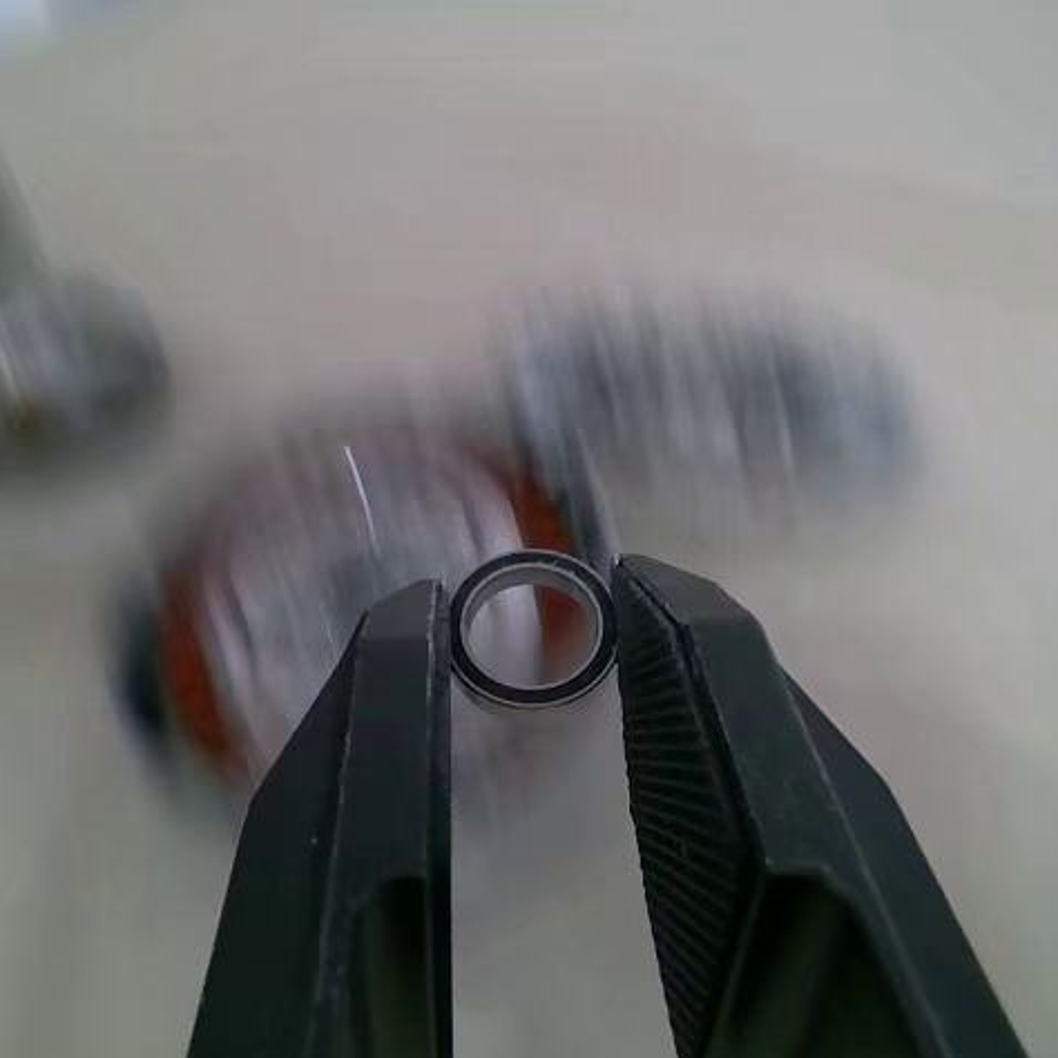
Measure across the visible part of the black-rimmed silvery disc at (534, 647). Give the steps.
Actual size ≈ 1.8 cm
Edge pixels: (534, 550), (534, 708)
Apparent size = 708 - 550 = 158 px
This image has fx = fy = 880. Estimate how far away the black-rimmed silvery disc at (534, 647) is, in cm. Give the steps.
Depth = focal length * actual size / apparent size = 880 * 1.8 / 158 = 10.0 cm
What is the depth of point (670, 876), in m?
0.074
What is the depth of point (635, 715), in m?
0.088
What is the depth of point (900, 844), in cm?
5.9
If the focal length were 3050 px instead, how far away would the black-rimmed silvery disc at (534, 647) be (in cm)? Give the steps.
Depth = focal length * actual size / apparent size = 3050 * 1.8 / 158 = 34.7 cm
